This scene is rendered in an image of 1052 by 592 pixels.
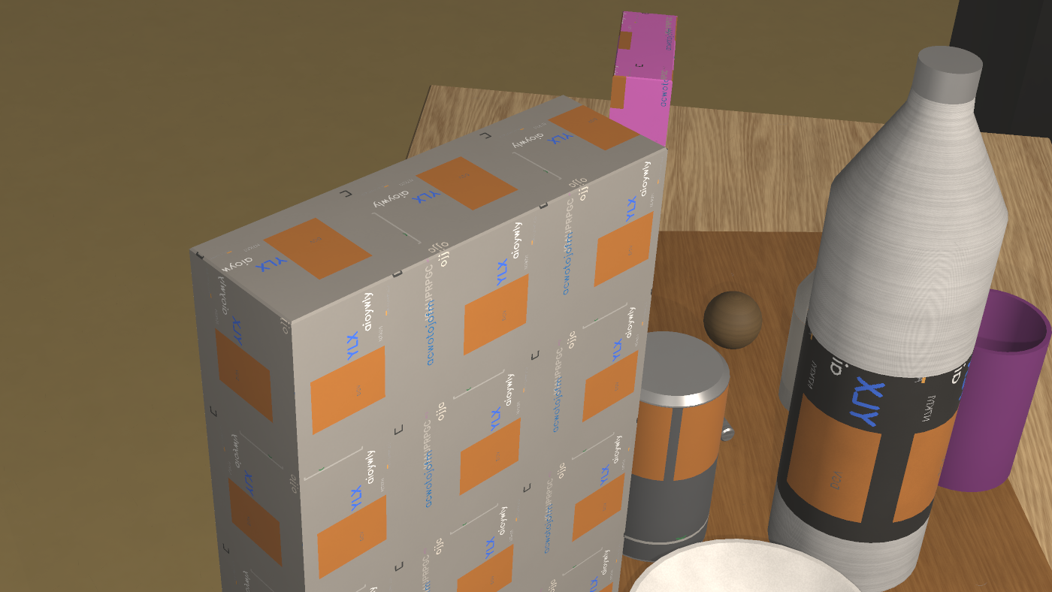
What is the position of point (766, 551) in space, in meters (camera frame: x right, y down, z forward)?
(0.135, 0.143, 0.856)

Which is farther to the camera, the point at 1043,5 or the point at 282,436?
the point at 1043,5

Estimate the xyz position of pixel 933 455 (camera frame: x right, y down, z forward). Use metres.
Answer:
(0.218, 0.085, 0.814)

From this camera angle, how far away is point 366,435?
0.567 m

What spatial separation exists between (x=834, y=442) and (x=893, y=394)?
0.155 feet

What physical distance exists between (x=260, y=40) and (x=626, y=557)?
246.3cm

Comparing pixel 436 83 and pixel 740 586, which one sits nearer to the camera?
pixel 740 586

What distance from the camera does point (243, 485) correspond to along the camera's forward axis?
1.932 ft

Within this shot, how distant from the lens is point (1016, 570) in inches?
34.71

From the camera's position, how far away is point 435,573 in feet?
2.107

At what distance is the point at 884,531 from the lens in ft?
2.734

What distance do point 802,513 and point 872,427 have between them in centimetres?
8.0

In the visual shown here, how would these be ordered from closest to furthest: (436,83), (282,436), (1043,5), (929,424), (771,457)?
(282,436), (929,424), (771,457), (1043,5), (436,83)

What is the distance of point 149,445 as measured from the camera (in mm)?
2106

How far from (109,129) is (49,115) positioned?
13.1 centimetres

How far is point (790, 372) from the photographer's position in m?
0.981

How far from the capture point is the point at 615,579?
761 mm

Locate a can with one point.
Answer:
[675,445]

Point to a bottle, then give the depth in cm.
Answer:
[890,331], 75.8 cm
